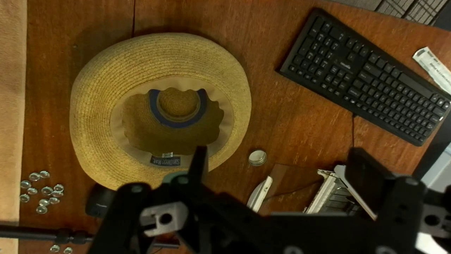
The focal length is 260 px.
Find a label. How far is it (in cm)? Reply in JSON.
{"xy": [166, 161], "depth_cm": 48.6}
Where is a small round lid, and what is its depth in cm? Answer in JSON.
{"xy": [258, 157], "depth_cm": 61.2}
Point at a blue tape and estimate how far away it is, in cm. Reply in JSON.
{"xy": [177, 124], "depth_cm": 53.4}
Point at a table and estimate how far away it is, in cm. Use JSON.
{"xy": [281, 127], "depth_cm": 58.7}
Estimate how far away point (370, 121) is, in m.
0.606
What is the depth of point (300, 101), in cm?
56.5
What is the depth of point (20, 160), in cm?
52.7
